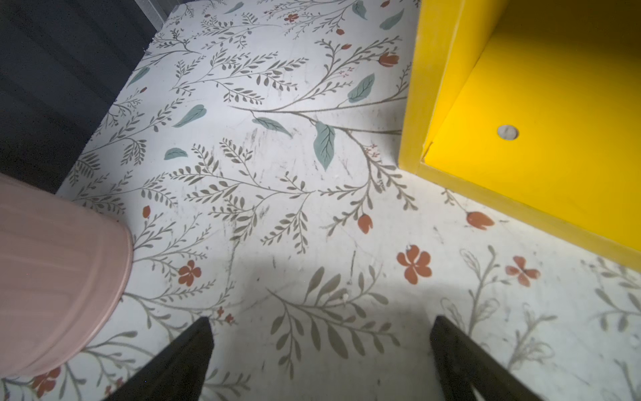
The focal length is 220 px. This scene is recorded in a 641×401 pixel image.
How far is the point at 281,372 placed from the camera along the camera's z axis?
0.102 m

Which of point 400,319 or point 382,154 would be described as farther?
point 382,154

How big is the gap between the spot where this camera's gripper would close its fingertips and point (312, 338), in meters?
0.015

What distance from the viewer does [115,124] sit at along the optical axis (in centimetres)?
21.6

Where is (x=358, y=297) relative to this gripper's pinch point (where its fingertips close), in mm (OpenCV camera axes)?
(18, -6, 14)

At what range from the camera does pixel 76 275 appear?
0.115 metres

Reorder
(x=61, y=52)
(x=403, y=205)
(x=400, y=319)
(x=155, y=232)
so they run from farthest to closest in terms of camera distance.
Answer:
(x=61, y=52) > (x=155, y=232) > (x=403, y=205) > (x=400, y=319)

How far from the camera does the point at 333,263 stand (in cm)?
11.8

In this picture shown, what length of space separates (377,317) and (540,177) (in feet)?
0.324

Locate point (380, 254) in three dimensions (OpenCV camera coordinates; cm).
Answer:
(3.1, 2.6, 11.6)

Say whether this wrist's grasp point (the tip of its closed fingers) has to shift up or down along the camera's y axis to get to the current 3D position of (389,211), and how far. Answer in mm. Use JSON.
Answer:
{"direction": "up", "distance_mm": 45}

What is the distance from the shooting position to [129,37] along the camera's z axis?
0.977 feet

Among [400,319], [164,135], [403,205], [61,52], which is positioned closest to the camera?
[400,319]

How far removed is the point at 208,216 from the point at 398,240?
0.119 metres

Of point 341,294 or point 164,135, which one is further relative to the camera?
point 164,135

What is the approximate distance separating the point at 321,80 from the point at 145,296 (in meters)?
0.185

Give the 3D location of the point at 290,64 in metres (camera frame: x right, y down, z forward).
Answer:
(-0.026, -0.113, 0.200)

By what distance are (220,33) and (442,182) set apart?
10.84 inches

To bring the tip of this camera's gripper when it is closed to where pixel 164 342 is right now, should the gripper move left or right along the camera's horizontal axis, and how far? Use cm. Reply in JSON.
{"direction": "left", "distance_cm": 8.3}

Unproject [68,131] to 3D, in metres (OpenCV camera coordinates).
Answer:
(-0.261, -0.067, 0.233)

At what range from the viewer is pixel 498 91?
0.131 metres

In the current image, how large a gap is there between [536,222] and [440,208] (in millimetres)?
40

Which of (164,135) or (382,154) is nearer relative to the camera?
(382,154)

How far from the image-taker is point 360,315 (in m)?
0.105

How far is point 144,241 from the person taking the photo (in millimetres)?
150

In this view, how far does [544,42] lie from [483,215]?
11.4cm

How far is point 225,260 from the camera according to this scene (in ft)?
0.433
